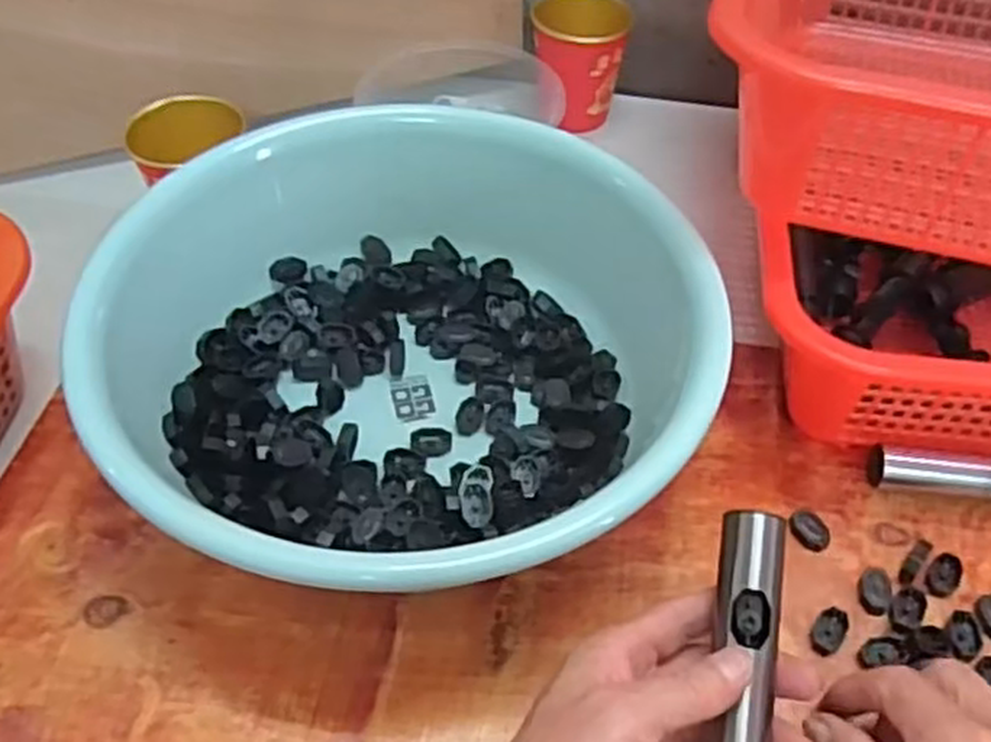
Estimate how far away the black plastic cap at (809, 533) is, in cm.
46.6
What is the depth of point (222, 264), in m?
0.415
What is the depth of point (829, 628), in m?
0.427
